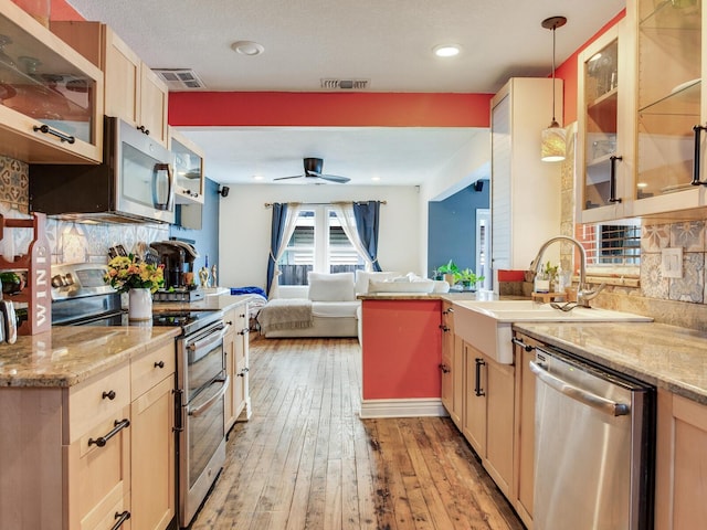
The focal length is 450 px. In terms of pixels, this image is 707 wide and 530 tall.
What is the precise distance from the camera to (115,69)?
2.01 meters

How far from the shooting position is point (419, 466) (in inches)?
98.9

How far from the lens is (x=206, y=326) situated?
2131 millimetres

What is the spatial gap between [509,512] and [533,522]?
377mm

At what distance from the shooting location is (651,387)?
44.7 inches

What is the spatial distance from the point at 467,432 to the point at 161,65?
10.0 feet

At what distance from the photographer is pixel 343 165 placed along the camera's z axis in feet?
20.8

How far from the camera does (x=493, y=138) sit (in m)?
3.46

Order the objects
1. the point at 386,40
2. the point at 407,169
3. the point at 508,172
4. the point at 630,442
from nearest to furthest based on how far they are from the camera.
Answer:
1. the point at 630,442
2. the point at 386,40
3. the point at 508,172
4. the point at 407,169

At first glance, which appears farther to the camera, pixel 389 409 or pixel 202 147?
pixel 202 147

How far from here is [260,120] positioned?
11.5 feet

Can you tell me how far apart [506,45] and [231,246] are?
247 inches

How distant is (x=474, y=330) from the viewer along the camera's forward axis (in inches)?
90.9

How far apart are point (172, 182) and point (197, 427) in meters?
1.36

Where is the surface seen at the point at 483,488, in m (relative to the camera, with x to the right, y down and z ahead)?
(0.65, 1.13, 2.26)

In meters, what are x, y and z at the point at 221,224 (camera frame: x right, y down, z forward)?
(-2.37, -0.72, 8.05)

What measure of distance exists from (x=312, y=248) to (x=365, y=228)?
1.05 meters

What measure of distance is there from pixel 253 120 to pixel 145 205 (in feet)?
4.92

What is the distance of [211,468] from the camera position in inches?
87.0

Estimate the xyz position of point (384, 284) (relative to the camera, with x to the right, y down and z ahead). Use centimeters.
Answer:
(28, 17, 395)

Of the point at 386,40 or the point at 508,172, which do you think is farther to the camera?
the point at 508,172

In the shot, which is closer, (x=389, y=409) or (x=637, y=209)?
(x=637, y=209)

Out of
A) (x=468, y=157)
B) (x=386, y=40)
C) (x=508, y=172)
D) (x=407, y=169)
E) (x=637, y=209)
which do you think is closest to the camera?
(x=637, y=209)
